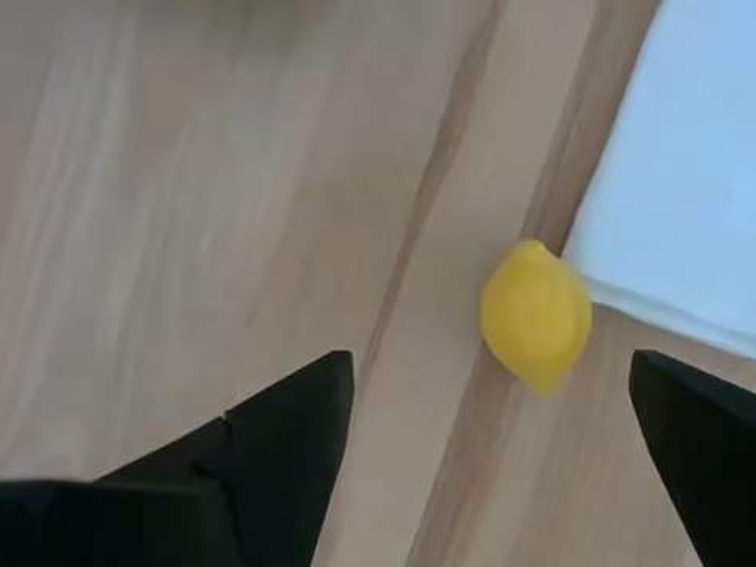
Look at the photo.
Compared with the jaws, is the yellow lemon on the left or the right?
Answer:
right
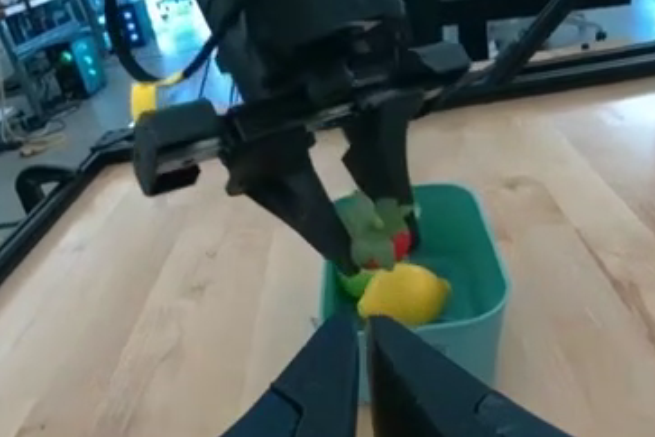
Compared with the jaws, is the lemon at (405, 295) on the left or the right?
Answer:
right
